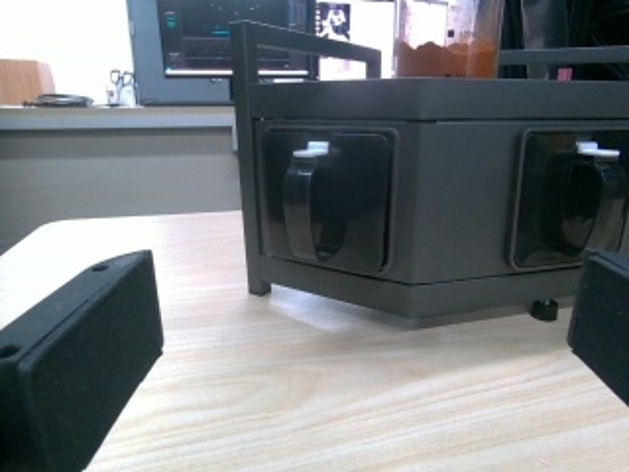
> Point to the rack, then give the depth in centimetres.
(455, 197), 22.4 centimeters
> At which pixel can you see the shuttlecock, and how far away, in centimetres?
shuttlecock not visible
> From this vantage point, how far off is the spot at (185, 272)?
about 35.0 centimeters
